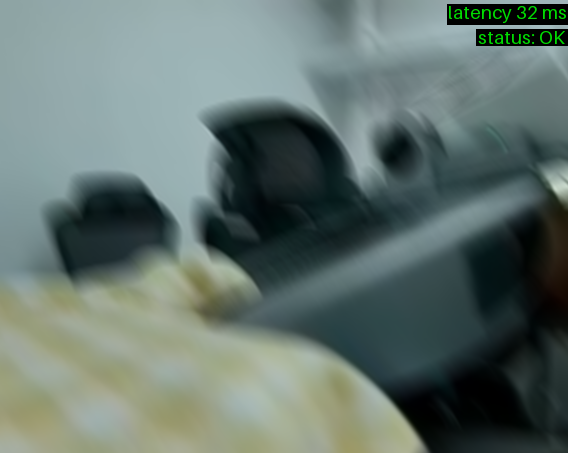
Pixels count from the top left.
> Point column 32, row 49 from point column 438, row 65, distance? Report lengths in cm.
226 cm
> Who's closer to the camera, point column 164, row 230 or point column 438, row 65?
Point column 164, row 230
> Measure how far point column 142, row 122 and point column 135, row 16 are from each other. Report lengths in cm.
56 cm
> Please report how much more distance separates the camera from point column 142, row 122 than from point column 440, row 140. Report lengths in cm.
146 cm
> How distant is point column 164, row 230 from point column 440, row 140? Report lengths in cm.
137 cm
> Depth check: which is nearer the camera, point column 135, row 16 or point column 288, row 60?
Point column 135, row 16
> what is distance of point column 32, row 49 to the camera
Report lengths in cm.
115 cm
